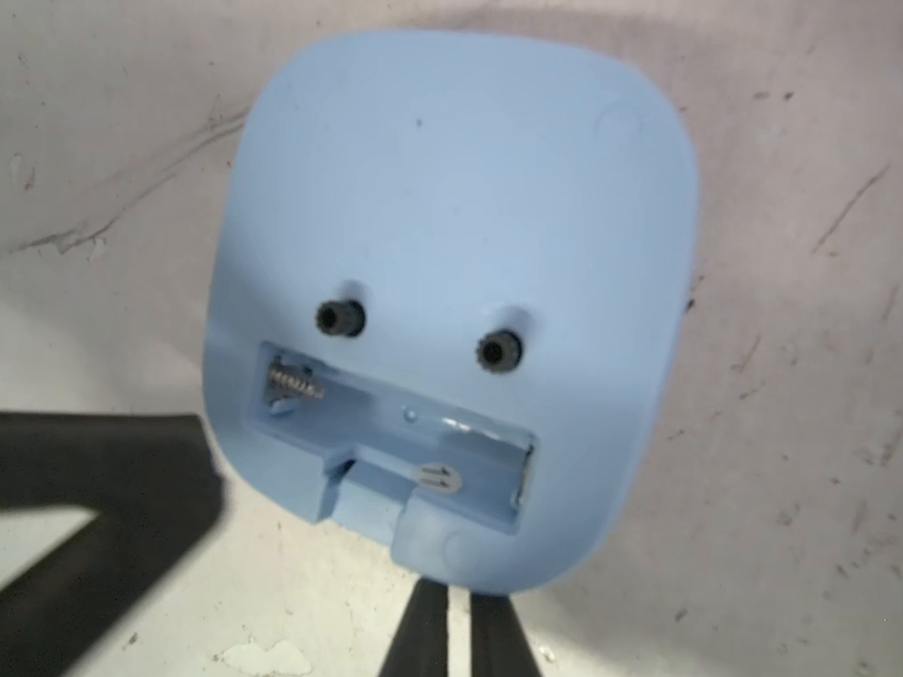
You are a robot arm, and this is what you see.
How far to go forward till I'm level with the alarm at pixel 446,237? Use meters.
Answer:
0.013 m.
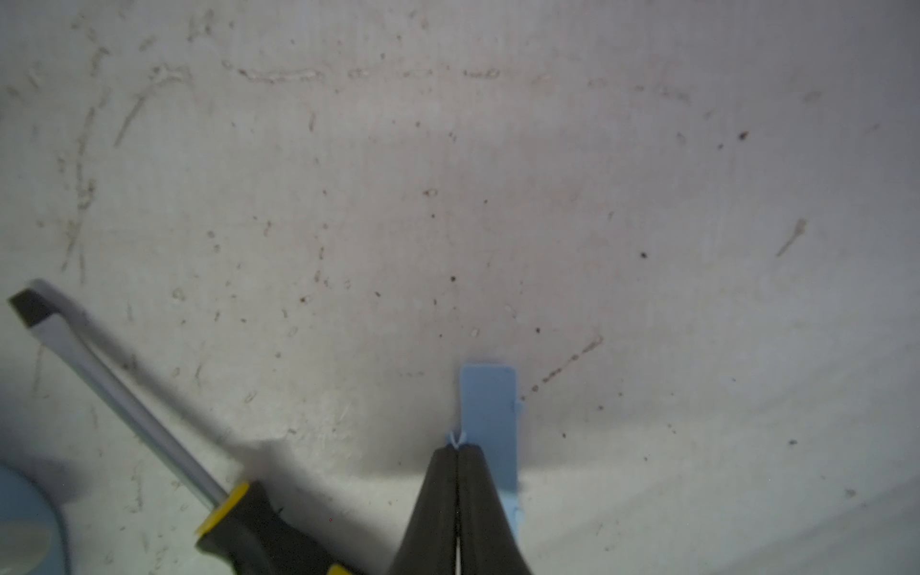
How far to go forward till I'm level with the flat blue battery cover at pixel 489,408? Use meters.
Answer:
0.009 m.
